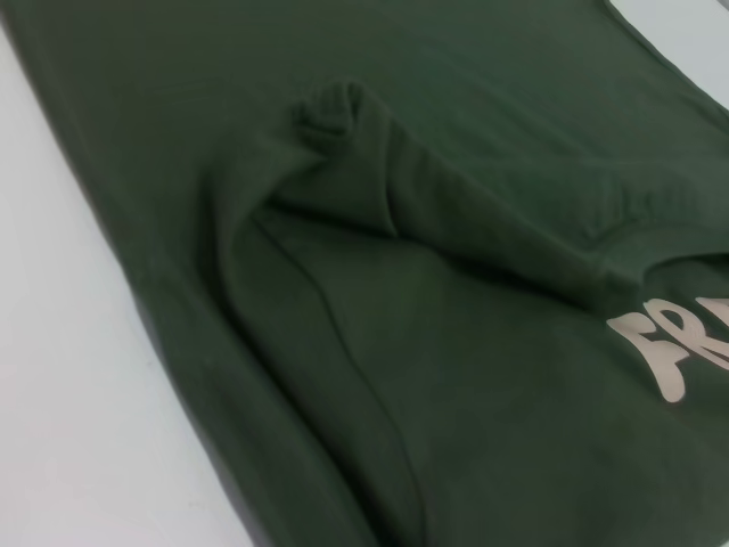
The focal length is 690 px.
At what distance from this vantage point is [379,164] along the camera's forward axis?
0.271 metres

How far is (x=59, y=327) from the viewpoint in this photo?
0.209 metres

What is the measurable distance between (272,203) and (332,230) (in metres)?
0.026

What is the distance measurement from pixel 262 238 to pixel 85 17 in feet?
0.437

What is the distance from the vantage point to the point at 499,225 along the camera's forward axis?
28.1 cm

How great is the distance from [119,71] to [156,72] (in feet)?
0.053

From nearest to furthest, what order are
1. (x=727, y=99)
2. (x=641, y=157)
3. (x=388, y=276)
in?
(x=388, y=276), (x=641, y=157), (x=727, y=99)

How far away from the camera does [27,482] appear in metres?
0.178

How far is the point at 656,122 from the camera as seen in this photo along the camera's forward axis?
0.489 meters

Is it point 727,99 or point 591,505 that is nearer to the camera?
point 591,505

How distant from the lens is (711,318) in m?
0.352

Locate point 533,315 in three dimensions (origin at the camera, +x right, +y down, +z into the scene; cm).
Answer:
(7.5, 1.6, 29.7)

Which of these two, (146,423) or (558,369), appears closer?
(146,423)

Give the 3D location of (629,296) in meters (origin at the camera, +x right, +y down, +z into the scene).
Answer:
(0.124, 0.009, 0.318)

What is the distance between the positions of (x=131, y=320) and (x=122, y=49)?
13.9cm

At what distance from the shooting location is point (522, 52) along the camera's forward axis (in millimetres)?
470

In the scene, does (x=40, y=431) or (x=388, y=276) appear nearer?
(x=40, y=431)

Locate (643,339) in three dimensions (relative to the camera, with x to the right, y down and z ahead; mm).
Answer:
(129, 28, 315)

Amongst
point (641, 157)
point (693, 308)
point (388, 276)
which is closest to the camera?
point (388, 276)

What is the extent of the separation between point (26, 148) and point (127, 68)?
0.064m

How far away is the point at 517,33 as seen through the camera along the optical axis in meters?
0.488

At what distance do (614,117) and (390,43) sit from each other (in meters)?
0.167

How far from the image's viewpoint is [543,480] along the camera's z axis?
241 millimetres
